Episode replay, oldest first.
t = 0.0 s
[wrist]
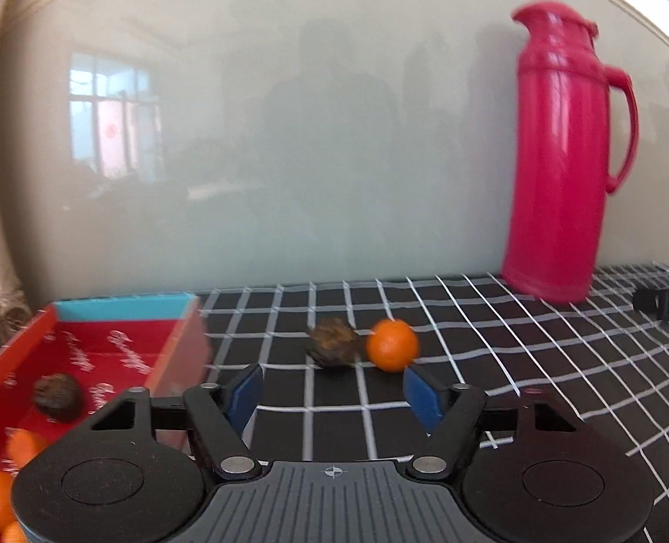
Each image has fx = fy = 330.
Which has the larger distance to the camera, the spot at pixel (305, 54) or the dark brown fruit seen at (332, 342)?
the spot at pixel (305, 54)
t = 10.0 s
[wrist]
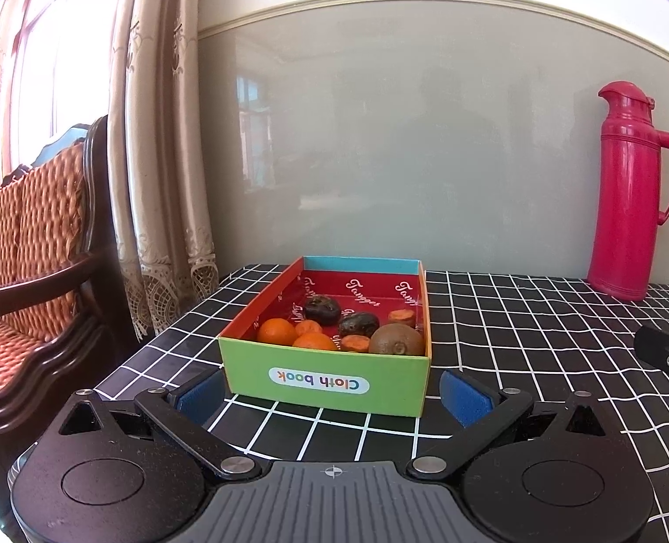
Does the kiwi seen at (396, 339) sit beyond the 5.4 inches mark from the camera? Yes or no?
yes
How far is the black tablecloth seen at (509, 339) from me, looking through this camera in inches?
about 13.2 inches
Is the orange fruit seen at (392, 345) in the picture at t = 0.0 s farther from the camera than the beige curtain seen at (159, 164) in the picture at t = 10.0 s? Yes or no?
no
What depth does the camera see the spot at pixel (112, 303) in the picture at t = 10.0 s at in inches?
about 24.1 inches
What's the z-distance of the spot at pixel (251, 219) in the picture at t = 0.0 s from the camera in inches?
about 15.8 inches
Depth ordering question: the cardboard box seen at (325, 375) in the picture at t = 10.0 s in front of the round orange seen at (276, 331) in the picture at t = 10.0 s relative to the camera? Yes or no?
yes
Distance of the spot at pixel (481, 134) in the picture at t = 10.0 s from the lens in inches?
about 20.0 inches
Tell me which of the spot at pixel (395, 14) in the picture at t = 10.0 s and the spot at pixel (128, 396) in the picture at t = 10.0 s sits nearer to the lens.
the spot at pixel (128, 396) in the picture at t = 10.0 s
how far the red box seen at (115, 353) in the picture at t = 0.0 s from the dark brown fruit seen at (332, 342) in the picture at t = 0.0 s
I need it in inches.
about 8.1 inches
